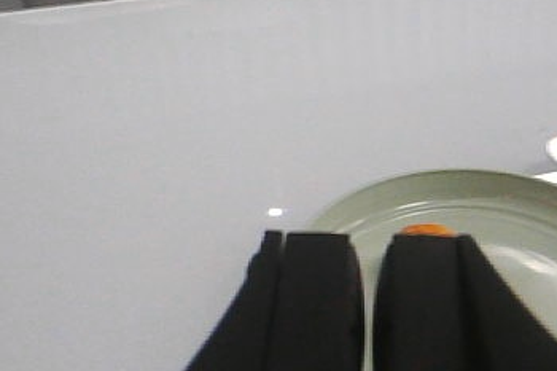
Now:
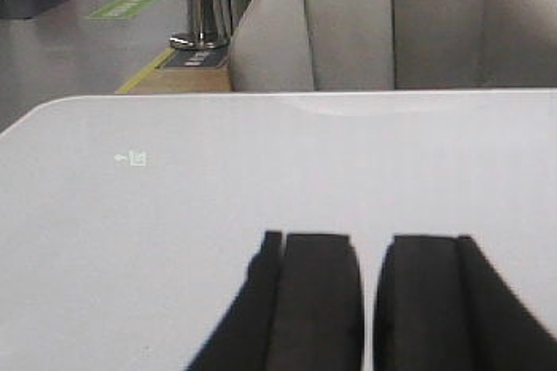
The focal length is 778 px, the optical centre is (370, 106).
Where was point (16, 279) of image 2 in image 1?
out of view
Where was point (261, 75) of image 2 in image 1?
out of view
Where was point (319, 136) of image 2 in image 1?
[27, 65]
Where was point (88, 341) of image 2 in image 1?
out of view
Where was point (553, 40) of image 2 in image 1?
out of view
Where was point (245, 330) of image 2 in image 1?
on the gripper
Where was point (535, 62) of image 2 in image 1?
out of view
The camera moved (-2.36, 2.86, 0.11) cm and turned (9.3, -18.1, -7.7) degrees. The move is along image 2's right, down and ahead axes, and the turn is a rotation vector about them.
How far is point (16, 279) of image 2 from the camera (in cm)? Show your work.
Match in image 1: out of view, so can't triangulate
Depth ≈ 52.0 cm
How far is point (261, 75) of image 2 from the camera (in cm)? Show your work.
Match in image 1: out of view, so can't triangulate
Depth ≈ 103.5 cm
